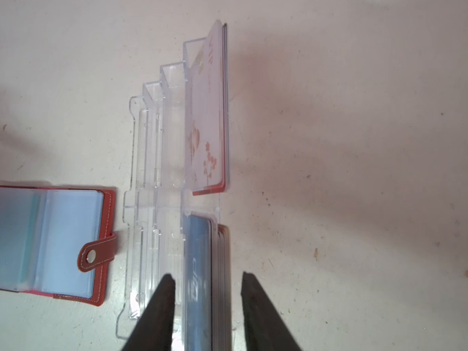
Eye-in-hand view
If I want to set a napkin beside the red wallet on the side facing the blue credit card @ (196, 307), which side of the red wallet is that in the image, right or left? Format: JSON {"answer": "right"}
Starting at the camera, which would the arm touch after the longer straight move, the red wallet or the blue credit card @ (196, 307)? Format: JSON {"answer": "the red wallet"}
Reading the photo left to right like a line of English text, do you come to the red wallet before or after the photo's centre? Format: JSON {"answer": "before"}
